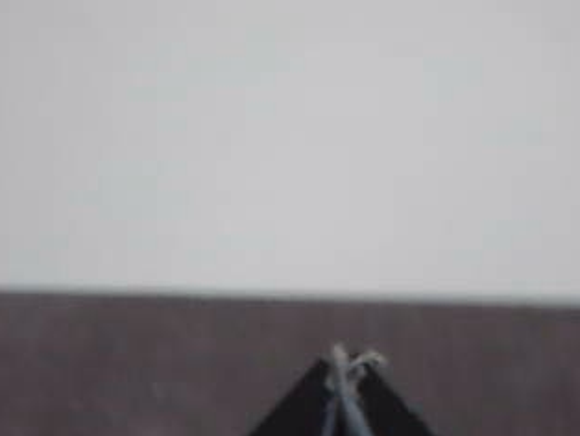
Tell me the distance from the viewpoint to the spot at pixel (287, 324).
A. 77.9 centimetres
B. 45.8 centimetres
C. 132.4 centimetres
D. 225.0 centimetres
A
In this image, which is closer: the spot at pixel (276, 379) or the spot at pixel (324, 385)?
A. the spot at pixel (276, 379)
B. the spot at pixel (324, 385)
B
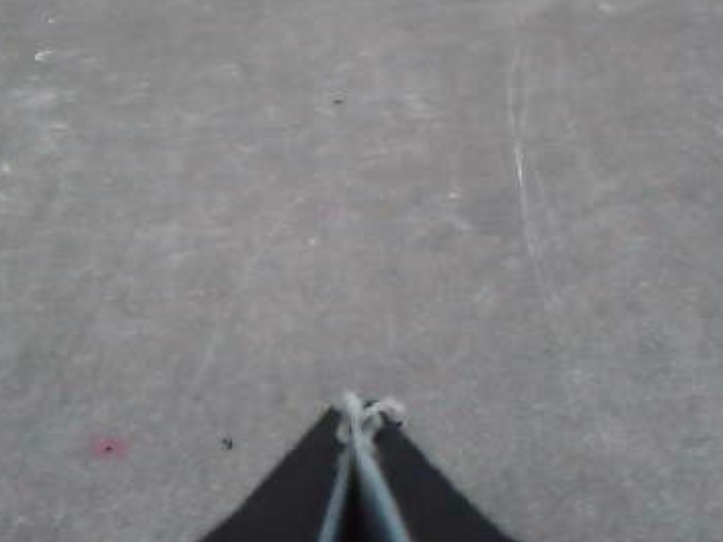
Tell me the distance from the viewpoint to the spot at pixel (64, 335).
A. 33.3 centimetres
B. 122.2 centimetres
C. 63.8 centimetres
A
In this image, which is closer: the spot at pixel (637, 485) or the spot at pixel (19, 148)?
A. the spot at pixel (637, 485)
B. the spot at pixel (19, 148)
A
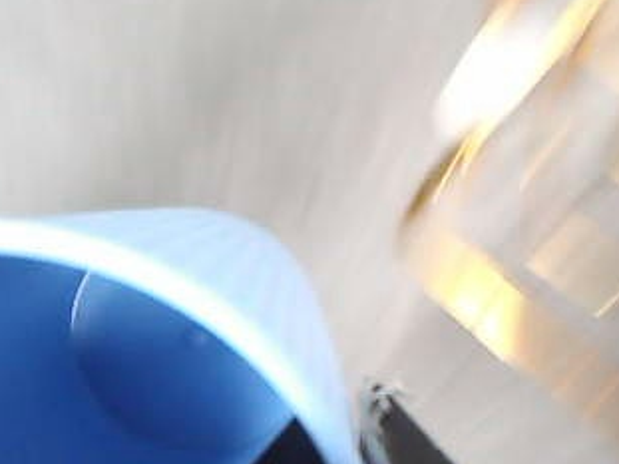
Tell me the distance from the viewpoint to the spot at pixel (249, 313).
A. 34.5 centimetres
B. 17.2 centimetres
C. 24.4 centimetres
C
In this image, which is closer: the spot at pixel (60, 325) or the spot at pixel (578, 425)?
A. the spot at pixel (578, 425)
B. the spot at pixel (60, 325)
B
